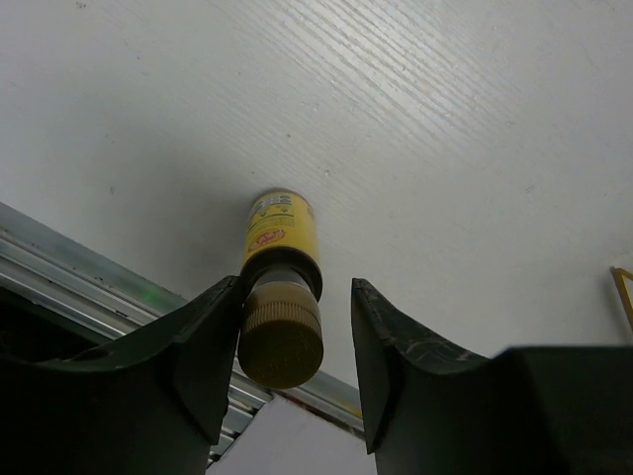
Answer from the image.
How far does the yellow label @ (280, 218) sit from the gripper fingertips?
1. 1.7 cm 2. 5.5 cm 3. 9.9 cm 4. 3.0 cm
2. 5.5 cm
